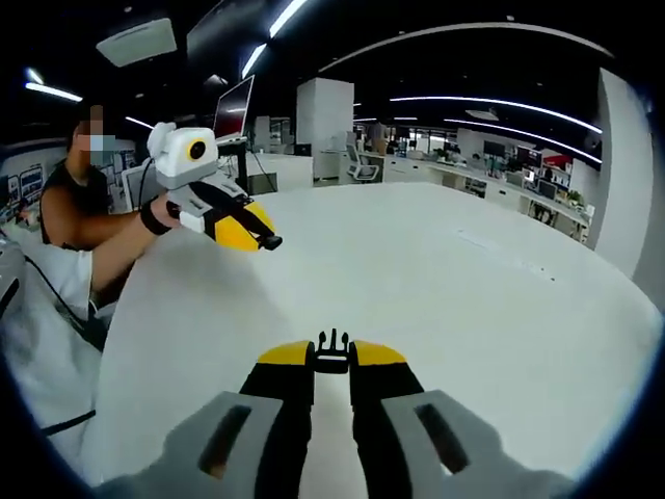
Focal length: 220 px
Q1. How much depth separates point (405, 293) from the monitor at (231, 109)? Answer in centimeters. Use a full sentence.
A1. Along the optical axis, the monitor at (231, 109) is offset behind point (405, 293) by 43.4 centimeters.

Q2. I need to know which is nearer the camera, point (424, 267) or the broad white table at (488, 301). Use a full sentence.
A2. Of point (424, 267) and the broad white table at (488, 301), the shallower in depth is the broad white table at (488, 301).

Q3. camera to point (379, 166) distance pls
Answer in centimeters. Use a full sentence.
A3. The distance between the camera and point (379, 166) comes out to 303.9 centimeters.

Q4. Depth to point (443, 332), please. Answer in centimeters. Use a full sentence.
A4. The distance between the camera and point (443, 332) comes out to 17.1 centimeters.

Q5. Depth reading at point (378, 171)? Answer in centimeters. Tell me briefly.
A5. Point (378, 171) has a depth from the camera of 305.6 centimeters.

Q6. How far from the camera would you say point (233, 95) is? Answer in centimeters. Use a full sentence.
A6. From where the picture was taken, point (233, 95) is about 64.6 centimeters away.

